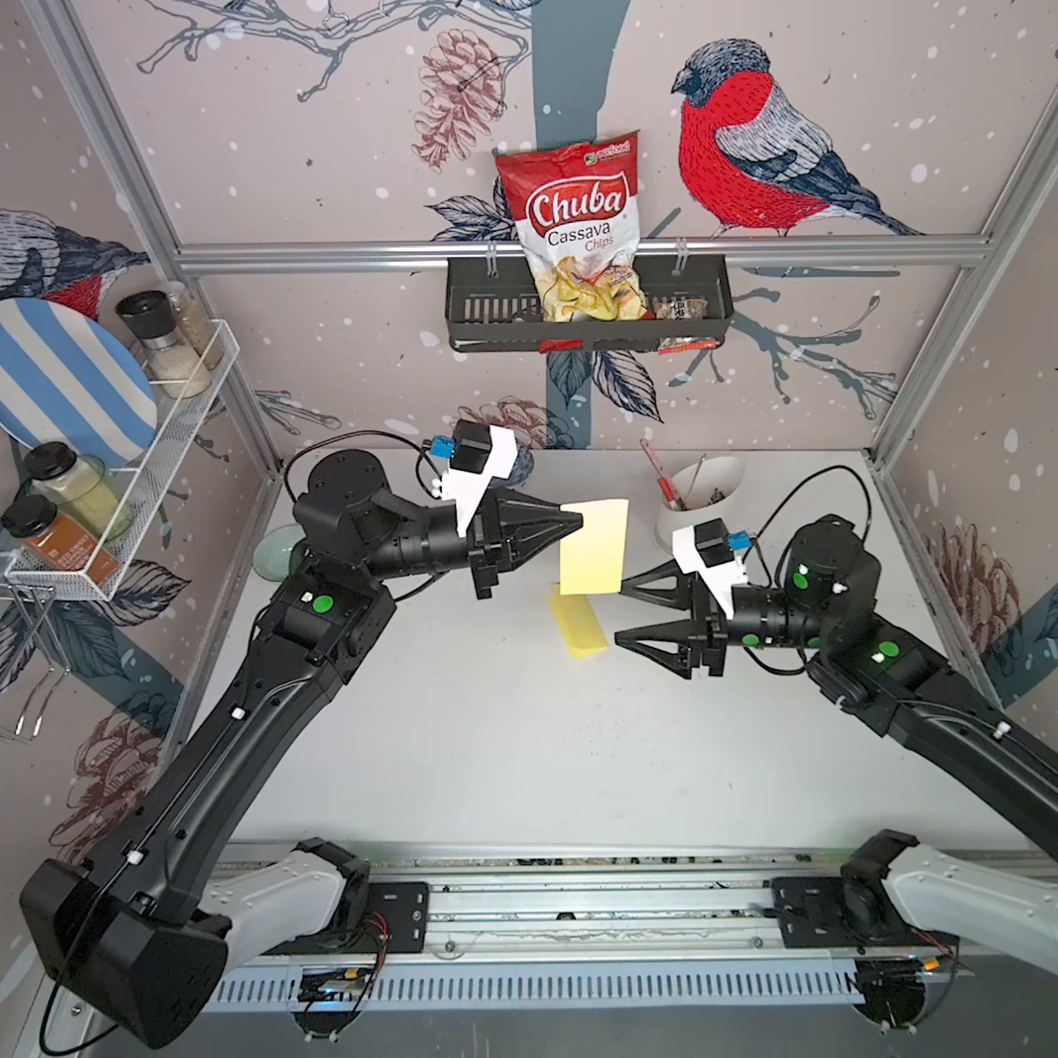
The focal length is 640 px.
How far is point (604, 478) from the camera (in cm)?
118.8
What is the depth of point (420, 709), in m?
0.930
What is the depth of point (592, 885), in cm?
78.6
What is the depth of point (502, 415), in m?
1.230
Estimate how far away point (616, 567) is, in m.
0.615
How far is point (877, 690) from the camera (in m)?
0.522
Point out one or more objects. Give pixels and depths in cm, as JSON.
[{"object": "black cap salt shaker", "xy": [181, 376], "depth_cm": 84.7}]
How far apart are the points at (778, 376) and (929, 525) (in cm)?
37.6
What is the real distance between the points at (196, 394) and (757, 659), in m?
0.787
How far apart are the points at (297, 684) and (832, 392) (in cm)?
108.8
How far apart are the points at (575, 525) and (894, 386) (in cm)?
91.2
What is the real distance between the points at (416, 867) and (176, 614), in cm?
52.3
